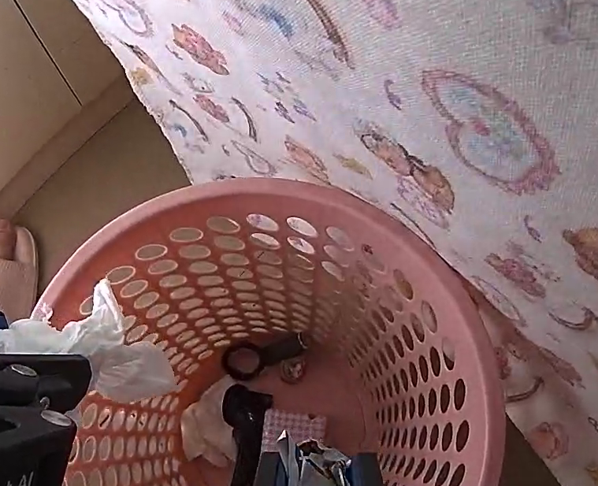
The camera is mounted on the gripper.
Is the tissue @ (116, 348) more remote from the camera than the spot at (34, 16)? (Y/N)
N
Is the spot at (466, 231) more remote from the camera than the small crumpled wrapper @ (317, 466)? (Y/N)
Y
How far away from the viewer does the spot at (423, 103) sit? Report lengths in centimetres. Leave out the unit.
11
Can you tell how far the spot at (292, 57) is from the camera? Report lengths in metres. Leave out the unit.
0.13
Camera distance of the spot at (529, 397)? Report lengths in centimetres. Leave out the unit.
24
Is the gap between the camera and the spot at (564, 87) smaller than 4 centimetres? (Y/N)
N
